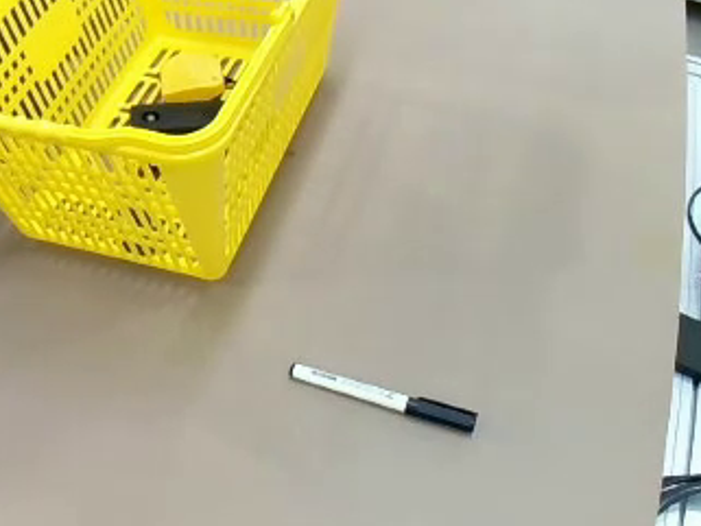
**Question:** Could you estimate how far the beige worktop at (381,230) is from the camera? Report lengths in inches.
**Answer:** 25.4

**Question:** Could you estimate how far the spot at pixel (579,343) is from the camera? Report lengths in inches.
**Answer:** 22.9

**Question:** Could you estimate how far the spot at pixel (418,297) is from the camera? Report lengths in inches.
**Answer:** 23.9

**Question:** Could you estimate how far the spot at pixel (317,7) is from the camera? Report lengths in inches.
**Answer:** 23.6

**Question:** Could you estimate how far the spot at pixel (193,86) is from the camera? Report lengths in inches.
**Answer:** 28.5

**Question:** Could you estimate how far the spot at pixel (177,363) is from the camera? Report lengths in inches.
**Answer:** 22.5

